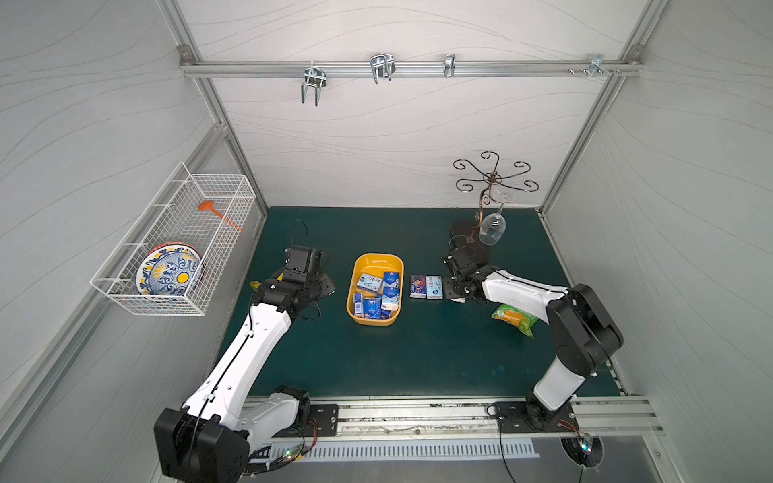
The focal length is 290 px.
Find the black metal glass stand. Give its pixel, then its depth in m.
(465, 234), 1.115 m
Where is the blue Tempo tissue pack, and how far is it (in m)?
(371, 307), 0.894 m
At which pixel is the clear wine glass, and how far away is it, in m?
(492, 229), 0.907 m
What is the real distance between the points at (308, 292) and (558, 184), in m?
1.032
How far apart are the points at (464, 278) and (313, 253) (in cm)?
35.9
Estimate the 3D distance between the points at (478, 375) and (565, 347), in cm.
39.5
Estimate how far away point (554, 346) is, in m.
0.511
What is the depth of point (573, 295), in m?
0.521
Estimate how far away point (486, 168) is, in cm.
92.0
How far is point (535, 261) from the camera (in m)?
1.084
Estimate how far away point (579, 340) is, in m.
0.474
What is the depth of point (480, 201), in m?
0.981
